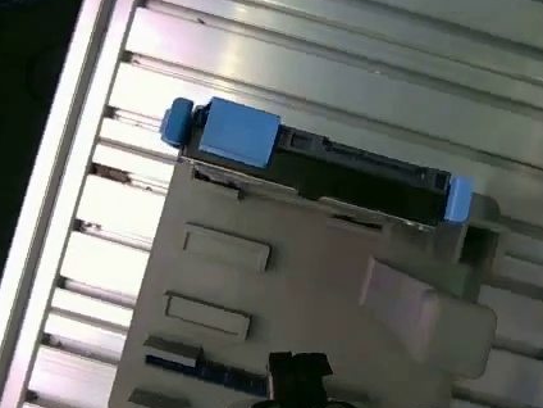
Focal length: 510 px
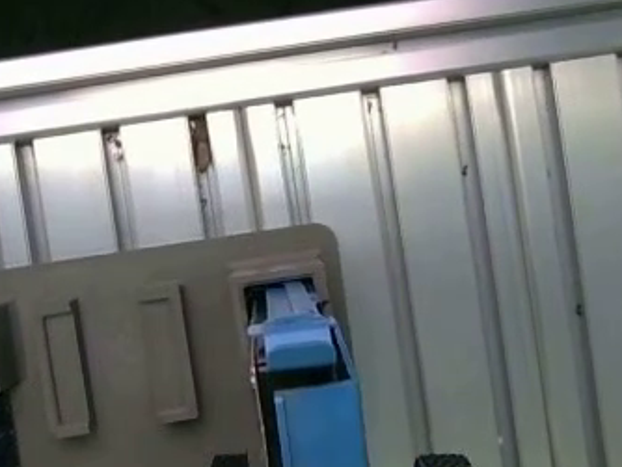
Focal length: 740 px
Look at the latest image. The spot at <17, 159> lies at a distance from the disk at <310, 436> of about 22.1 centimeters.
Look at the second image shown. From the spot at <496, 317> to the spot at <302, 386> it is 18.7 centimeters.
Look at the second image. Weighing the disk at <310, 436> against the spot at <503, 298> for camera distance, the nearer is the disk at <310, 436>.
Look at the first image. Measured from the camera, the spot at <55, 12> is 116.0 centimeters away.
